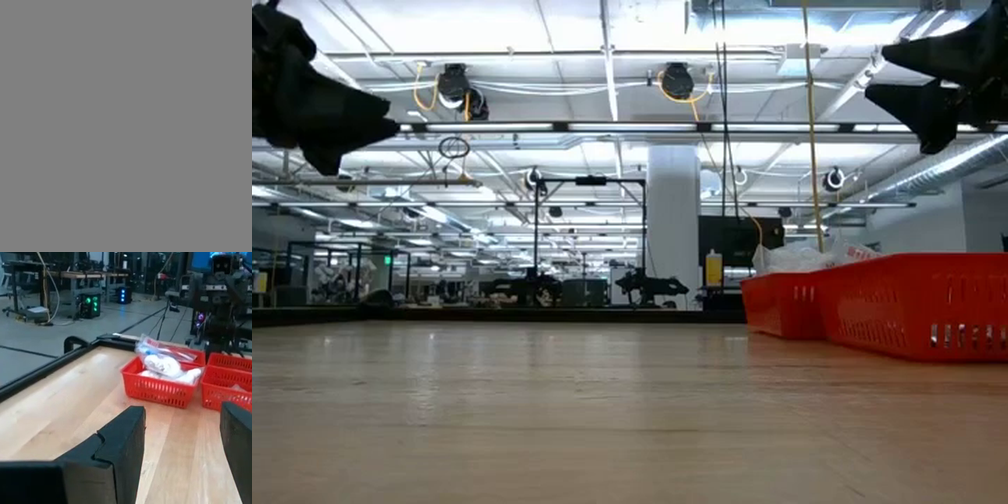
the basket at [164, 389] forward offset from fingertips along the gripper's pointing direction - 34.7 centimeters
